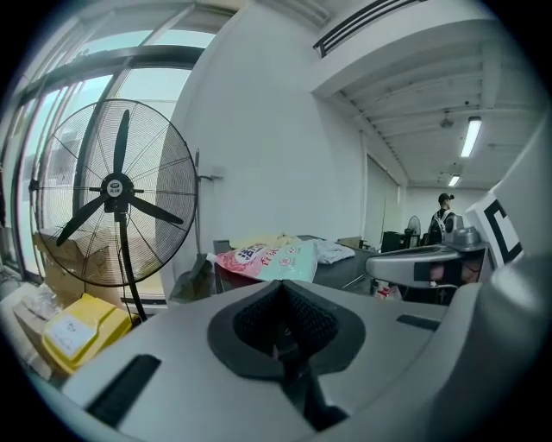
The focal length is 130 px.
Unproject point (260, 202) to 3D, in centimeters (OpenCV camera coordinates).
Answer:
(-11.8, -12.5, 92.1)

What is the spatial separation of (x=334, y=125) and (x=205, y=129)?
140.4 cm

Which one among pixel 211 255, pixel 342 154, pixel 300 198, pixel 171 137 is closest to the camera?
pixel 211 255

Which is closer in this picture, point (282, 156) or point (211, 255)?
point (211, 255)

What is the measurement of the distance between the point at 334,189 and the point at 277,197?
2.412 ft

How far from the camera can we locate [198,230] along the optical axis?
69.6 cm

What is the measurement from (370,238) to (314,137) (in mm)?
2358

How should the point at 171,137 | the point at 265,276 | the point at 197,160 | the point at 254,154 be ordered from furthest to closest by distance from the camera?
the point at 254,154 → the point at 197,160 → the point at 171,137 → the point at 265,276

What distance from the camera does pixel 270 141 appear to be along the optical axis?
903 mm

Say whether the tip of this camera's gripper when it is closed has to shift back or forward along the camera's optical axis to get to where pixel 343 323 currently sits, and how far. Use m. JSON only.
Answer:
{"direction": "back", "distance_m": 0.064}

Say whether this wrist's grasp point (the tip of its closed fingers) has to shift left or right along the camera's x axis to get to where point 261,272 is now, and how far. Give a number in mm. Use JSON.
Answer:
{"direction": "left", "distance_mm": 40}

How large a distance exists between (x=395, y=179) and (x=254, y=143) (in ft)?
15.132

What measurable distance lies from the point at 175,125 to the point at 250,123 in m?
0.505

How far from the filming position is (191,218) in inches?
23.15

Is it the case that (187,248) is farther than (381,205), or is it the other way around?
(381,205)

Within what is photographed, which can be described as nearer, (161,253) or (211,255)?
(211,255)

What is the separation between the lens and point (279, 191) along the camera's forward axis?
39.02 inches

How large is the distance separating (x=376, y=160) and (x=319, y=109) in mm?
1988

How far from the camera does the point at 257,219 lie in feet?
3.024

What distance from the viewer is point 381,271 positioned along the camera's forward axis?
113 mm

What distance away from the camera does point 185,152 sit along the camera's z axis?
0.517 metres

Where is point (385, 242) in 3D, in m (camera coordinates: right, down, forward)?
(2.054, 0.425, 2.054)

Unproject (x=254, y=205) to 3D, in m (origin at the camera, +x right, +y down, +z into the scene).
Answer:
(-0.158, -0.099, 0.901)

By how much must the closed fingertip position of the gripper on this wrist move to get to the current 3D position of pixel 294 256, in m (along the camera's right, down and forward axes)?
(0.028, 0.024, 0.155)

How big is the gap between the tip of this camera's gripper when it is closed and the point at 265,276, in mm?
155

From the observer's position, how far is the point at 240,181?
83.0 cm

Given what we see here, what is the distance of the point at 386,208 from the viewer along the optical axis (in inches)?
115.85
